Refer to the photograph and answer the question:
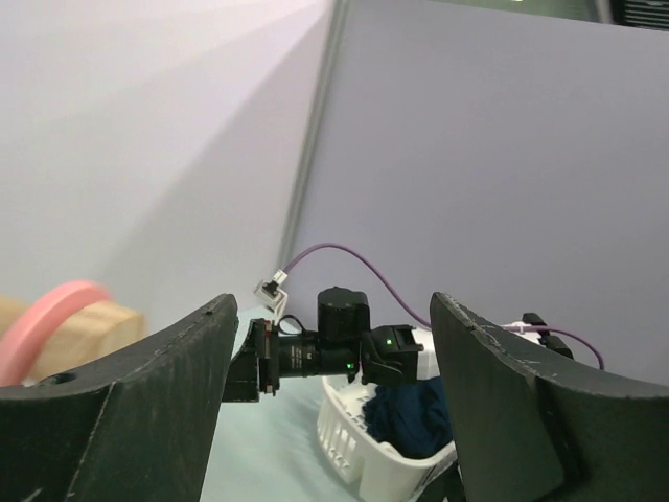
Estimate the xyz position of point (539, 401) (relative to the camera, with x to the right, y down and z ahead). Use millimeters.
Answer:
(35, 25, 70)

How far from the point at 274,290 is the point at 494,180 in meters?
0.580

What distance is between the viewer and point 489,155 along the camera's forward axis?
2.931ft

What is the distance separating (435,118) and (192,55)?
1.773 feet

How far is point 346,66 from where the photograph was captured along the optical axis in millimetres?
1070

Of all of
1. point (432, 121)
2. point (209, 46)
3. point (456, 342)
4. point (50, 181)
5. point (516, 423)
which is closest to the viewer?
point (516, 423)

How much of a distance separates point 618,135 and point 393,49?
528mm

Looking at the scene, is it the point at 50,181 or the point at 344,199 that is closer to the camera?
the point at 50,181

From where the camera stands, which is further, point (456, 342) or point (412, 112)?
point (412, 112)

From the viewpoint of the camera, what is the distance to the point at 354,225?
1.142m

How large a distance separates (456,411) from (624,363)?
88.9 centimetres

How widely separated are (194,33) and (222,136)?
21.9cm

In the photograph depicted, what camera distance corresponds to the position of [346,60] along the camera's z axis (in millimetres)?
1067

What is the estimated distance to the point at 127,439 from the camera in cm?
7.3

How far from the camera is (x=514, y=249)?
2.938 feet

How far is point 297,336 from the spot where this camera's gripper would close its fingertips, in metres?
0.434

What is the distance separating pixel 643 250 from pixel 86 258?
3.524 feet

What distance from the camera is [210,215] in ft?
3.321

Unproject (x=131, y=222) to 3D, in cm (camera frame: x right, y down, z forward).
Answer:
(-43.3, -6.7, 84.9)

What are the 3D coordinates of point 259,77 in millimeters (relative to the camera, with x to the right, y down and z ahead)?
(-183, -412, 950)

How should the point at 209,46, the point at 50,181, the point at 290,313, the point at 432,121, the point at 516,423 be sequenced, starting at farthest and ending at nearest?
the point at 290,313 → the point at 432,121 → the point at 209,46 → the point at 50,181 → the point at 516,423

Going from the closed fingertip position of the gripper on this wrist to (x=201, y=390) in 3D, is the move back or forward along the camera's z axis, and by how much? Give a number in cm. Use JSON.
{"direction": "back", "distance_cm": 3.9}

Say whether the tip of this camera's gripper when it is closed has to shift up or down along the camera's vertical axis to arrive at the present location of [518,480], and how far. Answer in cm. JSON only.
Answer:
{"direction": "down", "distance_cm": 2.6}

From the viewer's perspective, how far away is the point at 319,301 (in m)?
0.535

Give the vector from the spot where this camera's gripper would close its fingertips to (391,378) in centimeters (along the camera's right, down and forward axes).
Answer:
(7.3, 14.7, 39.5)

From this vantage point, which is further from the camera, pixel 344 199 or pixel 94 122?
pixel 344 199

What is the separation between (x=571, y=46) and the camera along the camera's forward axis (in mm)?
773
